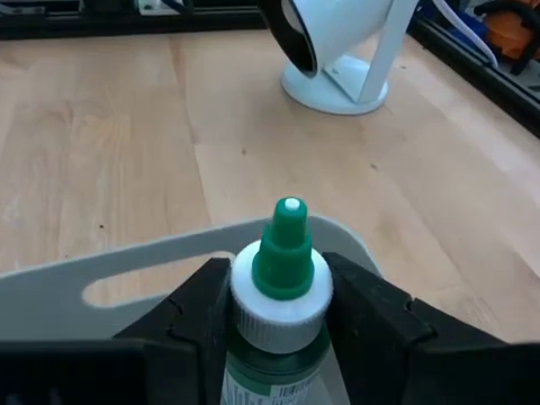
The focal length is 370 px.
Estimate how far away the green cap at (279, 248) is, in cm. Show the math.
Actual size ≈ 1.1 cm
Opposite edges: (260, 248), (311, 248)
Size in pixels = 311 − 260 = 51 px
Distance = focal length × actual size ÷ size in pixels = 370 × 1.1 ÷ 51 = 8.0 cm
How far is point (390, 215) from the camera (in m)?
0.250
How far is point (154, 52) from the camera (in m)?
0.385
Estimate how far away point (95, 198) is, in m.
0.243
